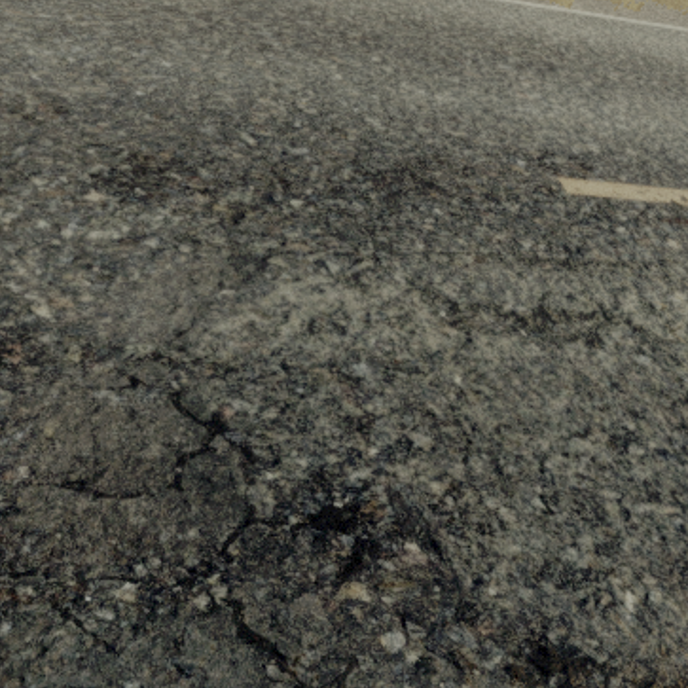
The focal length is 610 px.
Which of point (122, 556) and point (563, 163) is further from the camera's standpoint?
point (563, 163)

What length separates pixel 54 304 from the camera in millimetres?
2342

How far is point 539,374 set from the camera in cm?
289

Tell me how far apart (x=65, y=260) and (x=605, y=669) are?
2.55 meters

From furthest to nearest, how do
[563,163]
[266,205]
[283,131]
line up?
1. [563,163]
2. [283,131]
3. [266,205]

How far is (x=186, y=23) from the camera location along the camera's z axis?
443 centimetres

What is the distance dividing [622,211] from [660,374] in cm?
137

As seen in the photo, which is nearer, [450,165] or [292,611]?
[292,611]

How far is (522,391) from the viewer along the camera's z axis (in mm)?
2790

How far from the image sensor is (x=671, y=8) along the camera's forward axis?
8.85m

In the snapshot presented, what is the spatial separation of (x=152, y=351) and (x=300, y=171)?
62.0 inches

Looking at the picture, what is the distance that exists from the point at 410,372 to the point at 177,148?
1.79 metres

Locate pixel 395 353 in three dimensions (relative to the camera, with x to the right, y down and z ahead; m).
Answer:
(0.20, 0.05, 2.71)

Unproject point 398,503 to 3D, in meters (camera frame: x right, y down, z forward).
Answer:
(0.19, 0.59, 2.23)

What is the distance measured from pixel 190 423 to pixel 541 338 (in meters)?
1.75

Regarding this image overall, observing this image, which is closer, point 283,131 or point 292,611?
point 292,611

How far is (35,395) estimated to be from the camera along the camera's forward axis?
6.73 feet

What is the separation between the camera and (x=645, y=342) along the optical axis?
3.27 metres

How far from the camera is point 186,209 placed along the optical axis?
2970 millimetres

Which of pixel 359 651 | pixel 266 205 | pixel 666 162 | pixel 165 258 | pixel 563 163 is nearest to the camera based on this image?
pixel 359 651

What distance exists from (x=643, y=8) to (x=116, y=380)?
885cm

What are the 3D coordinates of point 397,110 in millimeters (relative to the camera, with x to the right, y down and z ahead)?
(311, -1538, 4279)

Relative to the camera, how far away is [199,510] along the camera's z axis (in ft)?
6.47
